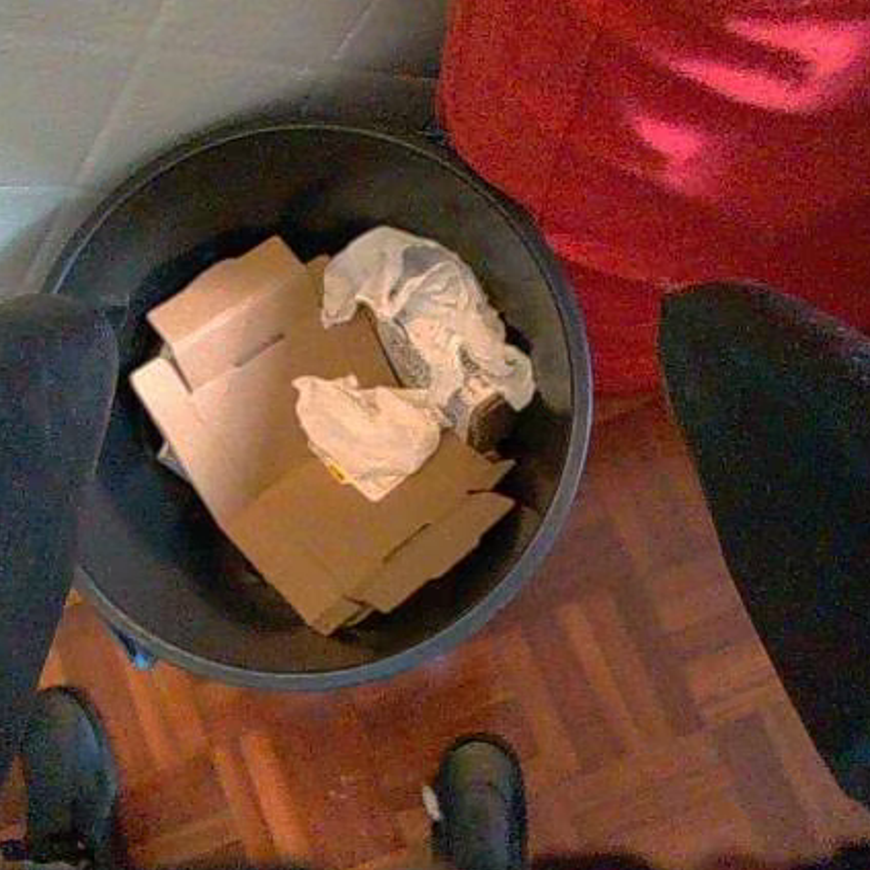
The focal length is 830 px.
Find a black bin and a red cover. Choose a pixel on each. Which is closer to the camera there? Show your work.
Black bin: at (128, 561), depth ≈ 46.8 cm
Red cover: at (784, 93), depth ≈ 29.8 cm
Compare the depths: 29.8 < 46.8
Answer: red cover
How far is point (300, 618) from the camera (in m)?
0.497
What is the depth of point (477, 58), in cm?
35.7
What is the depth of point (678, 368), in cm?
10.1
